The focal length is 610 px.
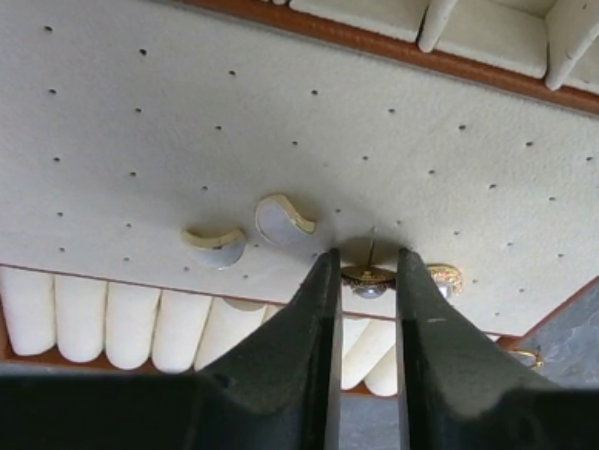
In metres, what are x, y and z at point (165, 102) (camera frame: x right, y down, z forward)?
(-0.023, -0.022, 0.110)

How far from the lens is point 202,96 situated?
107mm

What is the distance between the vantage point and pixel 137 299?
0.17m

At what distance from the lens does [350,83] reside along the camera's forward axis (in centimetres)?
10.3

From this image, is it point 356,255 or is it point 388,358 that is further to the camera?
point 388,358

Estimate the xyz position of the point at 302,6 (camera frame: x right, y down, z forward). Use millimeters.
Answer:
(0, -34, 92)

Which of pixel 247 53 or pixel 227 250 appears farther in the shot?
pixel 227 250

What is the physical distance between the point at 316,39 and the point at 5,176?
7.4 centimetres

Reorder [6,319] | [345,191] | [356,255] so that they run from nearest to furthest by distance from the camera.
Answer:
[345,191] → [356,255] → [6,319]

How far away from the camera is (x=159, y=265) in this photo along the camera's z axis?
0.16 m

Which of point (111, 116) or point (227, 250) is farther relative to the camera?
point (227, 250)

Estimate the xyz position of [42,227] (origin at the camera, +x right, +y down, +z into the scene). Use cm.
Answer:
(-5.7, 0.0, 14.5)

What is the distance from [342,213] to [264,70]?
43 mm

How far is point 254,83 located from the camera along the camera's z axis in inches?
4.11

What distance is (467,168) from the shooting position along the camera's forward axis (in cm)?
12.0

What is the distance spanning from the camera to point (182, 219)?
0.14 m

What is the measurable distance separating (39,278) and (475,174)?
11.5 cm

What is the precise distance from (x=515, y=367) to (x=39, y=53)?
88mm

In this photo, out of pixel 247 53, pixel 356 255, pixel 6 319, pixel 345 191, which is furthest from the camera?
pixel 6 319

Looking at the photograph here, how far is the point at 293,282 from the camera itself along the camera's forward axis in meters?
0.16

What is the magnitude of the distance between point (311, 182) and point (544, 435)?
0.10 meters

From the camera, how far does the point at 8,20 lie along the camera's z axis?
97mm

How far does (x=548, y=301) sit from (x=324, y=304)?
88mm
